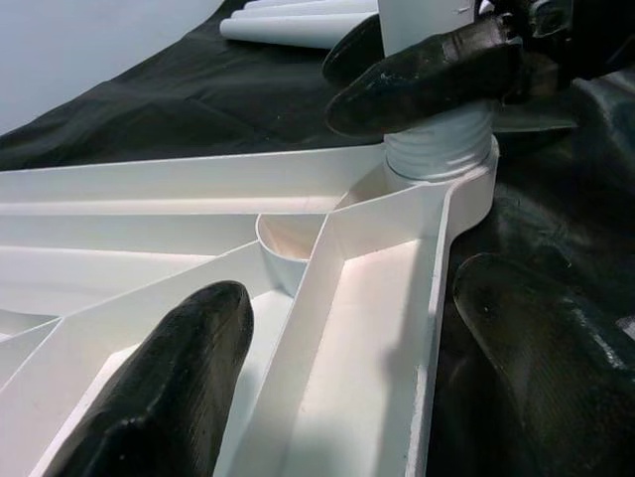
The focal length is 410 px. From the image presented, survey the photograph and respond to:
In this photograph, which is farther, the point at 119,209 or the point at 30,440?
the point at 119,209

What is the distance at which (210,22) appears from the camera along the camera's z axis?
2.138 ft

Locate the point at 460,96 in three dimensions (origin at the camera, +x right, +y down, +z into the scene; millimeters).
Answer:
(52, -54, 151)

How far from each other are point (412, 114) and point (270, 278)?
0.337 feet

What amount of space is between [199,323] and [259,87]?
373mm

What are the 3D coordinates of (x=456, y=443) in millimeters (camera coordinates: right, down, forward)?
(46, 70, 139)

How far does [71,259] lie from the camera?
27.2 centimetres

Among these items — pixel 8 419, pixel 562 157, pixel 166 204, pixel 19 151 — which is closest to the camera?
pixel 8 419

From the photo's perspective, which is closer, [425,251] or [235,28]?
[425,251]

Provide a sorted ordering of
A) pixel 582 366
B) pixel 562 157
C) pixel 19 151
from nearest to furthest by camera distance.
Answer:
pixel 582 366
pixel 562 157
pixel 19 151

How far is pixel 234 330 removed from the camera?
89mm

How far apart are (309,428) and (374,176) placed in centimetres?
13.0

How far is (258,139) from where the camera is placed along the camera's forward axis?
331 millimetres

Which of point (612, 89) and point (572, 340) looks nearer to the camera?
point (572, 340)

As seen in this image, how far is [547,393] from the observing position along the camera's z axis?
7.1 cm

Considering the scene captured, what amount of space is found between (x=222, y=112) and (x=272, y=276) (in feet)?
0.80

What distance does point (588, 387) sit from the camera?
0.204 ft

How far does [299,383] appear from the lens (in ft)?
0.51

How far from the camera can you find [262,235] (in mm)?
206

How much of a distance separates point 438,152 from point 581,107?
13.0 cm

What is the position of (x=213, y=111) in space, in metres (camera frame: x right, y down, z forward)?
(-0.108, -0.127, 0.396)

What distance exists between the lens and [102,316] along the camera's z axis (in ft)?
0.65

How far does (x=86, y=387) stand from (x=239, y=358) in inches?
5.60
